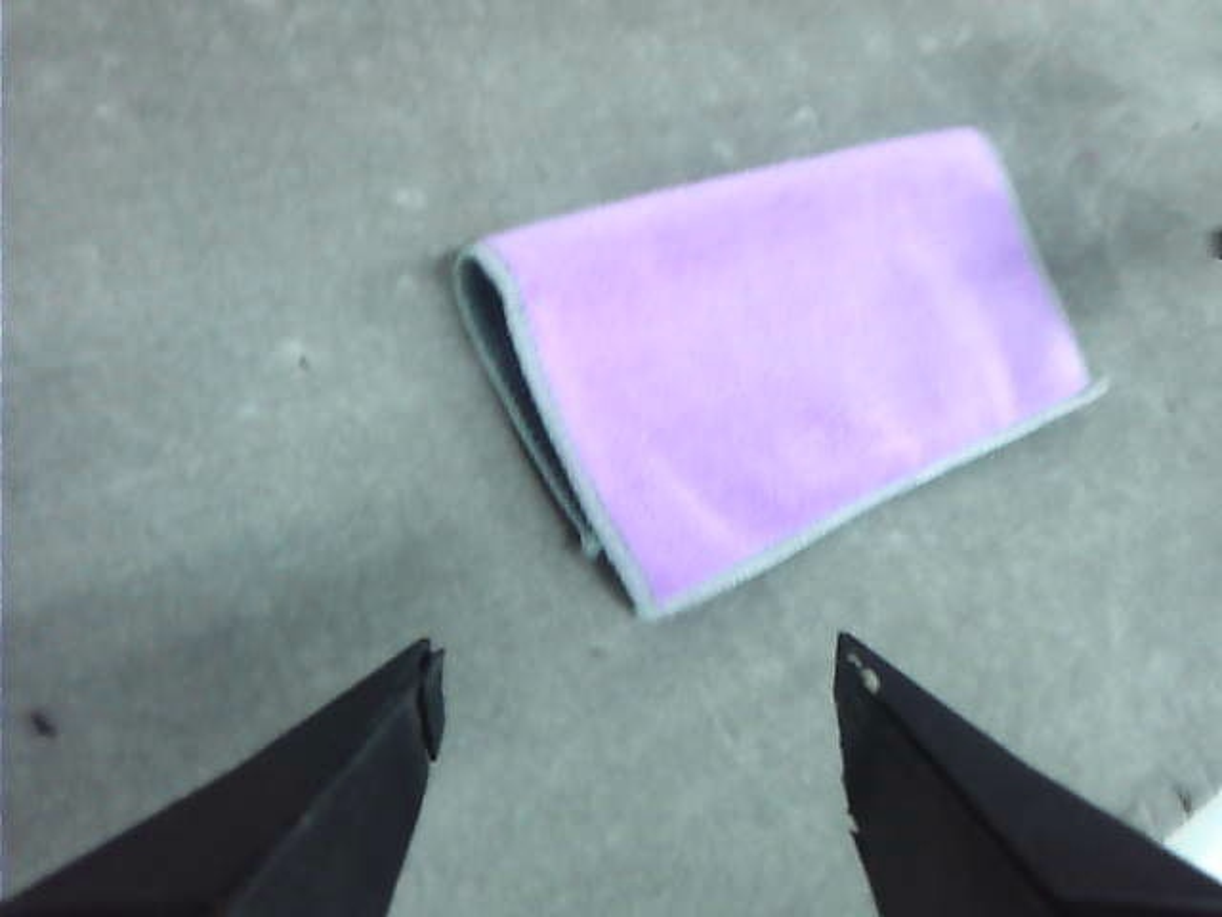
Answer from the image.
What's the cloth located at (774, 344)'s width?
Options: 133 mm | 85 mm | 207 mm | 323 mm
133 mm
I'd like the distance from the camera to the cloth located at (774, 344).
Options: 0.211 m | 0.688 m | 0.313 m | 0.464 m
0.313 m
